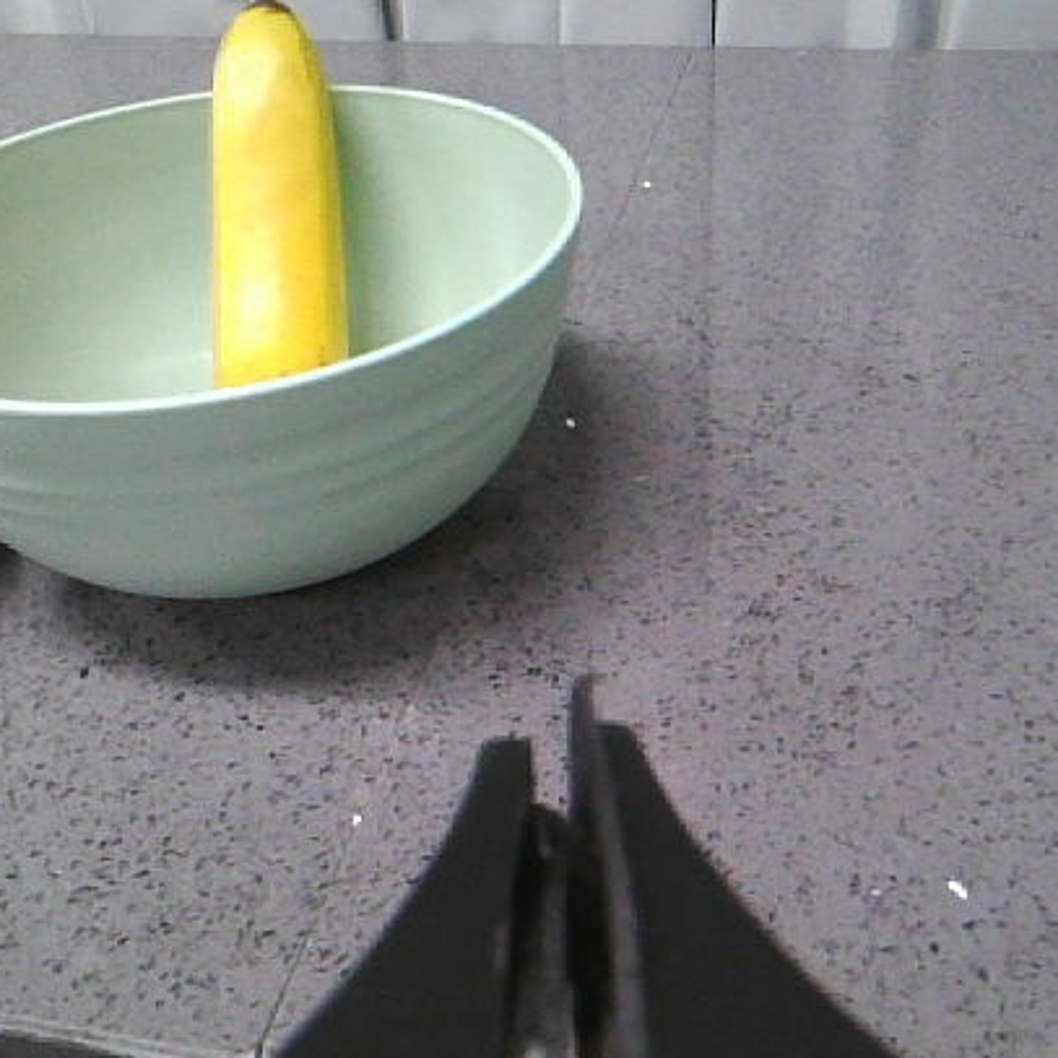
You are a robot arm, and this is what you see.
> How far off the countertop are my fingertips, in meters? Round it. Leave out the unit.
0.14
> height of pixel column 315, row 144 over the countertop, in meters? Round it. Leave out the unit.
0.09
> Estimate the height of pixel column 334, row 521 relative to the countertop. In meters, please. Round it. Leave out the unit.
0.05
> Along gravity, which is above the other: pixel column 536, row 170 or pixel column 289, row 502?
pixel column 536, row 170
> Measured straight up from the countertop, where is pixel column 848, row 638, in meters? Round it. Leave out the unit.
0.00
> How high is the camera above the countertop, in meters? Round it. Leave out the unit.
0.23
